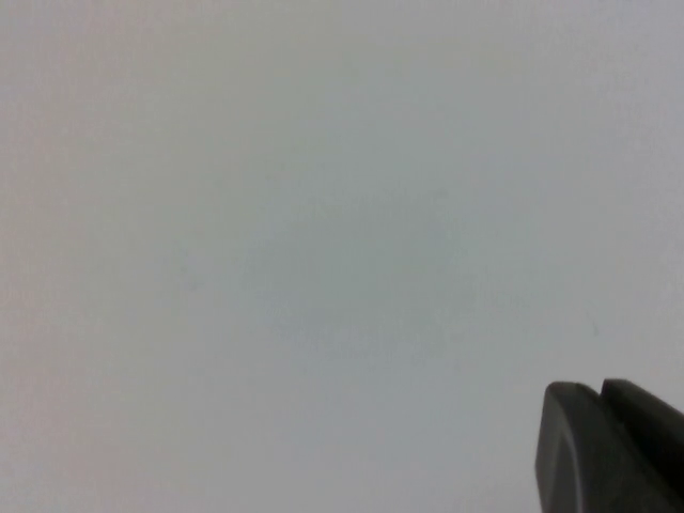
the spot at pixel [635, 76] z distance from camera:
42.5 centimetres
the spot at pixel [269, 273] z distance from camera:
43.9 centimetres
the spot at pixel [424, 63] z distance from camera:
41.9 centimetres
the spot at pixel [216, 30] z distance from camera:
41.0 centimetres
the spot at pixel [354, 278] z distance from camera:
44.1 centimetres
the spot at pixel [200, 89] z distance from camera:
41.6 centimetres
